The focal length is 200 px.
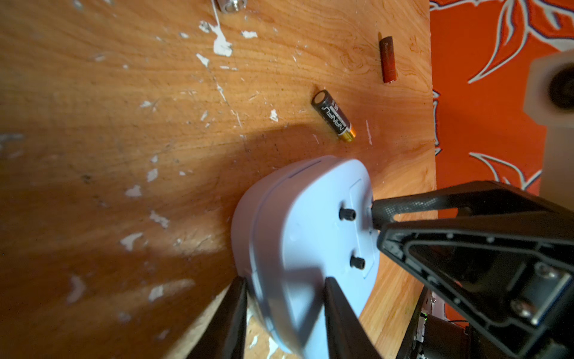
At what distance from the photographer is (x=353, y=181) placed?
11.6 centimetres

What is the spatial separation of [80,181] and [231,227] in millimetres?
58

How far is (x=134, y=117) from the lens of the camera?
75 millimetres

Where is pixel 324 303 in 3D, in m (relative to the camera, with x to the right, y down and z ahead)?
(0.015, 0.054, 0.090)

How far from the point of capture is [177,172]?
0.279 ft

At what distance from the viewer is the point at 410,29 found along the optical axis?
34.0 cm

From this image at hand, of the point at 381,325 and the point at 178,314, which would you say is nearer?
the point at 178,314

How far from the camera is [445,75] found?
51.4cm

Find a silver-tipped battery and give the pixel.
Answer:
(231, 4)

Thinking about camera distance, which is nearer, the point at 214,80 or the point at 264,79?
the point at 214,80

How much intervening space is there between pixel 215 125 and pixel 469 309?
172 mm

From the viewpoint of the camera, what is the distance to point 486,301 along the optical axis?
0.365ft

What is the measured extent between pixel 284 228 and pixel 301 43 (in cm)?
12.5

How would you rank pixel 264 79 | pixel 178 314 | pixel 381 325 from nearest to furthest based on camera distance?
1. pixel 178 314
2. pixel 264 79
3. pixel 381 325

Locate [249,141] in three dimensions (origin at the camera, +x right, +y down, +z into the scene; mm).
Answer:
(-22, -17, 111)

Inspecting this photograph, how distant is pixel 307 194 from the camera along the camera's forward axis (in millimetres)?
86

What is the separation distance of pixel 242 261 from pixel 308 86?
11.7cm

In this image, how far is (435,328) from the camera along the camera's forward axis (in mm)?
352
